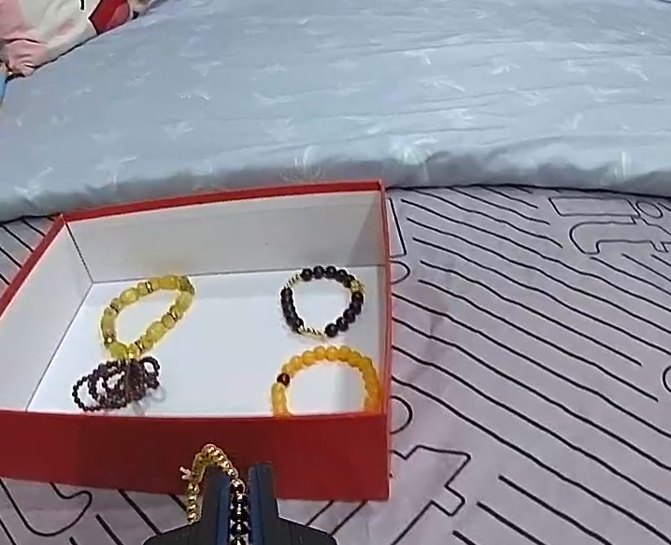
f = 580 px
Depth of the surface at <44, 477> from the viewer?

27.2 centimetres

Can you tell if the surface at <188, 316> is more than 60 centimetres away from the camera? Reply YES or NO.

NO

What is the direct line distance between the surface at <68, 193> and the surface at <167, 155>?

9.9 centimetres

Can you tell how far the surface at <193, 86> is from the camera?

63.9 centimetres

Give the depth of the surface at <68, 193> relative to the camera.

49.0 centimetres

